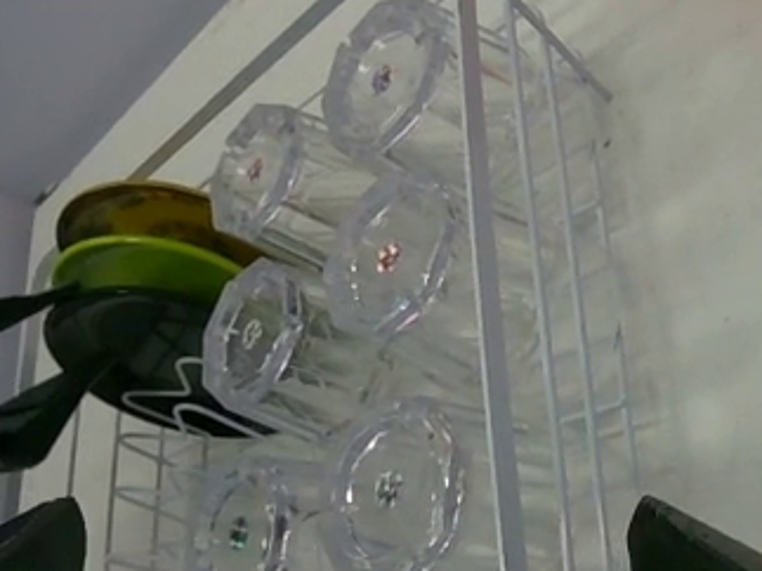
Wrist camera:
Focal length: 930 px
Input: If the black plate at (116,338) slid sideways at a constant speed, which way, right or left, would get it out of the photo sooner?
Output: left
Input: Suppose a sheet of paper hides the photo's right half. Would most of the black plate at (116,338) be hidden?
Output: no
Input: With 12 o'clock as straight ahead, which is closer to the direction of the lime-green plate at (100,263) for a viewer at the camera looking where it looks: 3 o'clock or 9 o'clock?
Output: 9 o'clock
